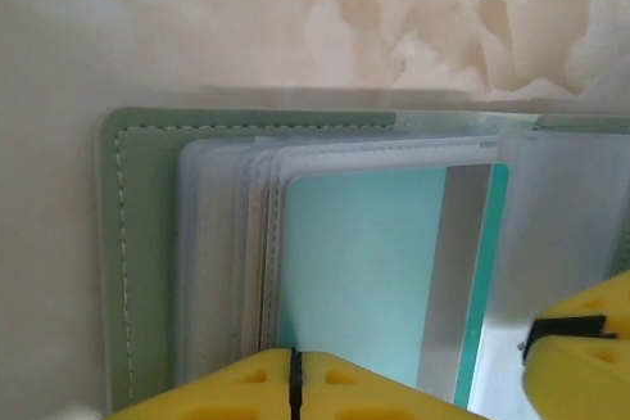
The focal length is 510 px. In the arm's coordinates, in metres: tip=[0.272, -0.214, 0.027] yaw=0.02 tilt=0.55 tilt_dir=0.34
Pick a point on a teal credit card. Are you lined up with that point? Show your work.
Teal credit card: pixel (359, 265)
Going straight down, the gripper lands at: (261, 336)
Offset right in the picture ~ 0.017 m
Offset up in the picture ~ 0.016 m
Picture right, in the arm's axes = (cos(yaw), sin(yaw)) = (cos(0.02), sin(0.02)) = (1.000, 0.020)
Picture up, in the arm's axes = (-sin(yaw), cos(yaw)) = (-0.020, 1.000)
Move = offset right * picture right + offset up * picture up = 0.017 * (1.000, 0.020) + 0.016 * (-0.020, 1.000) = (0.017, 0.016) m
Goal = tip + move = (0.272, -0.214) + (0.017, 0.016) = (0.289, -0.198) m
Length of the move = sqrt(0.017**2 + 0.016**2) = 0.023 m
Lined up (within 0.02 m)? 0.023 >= 0.02, so no
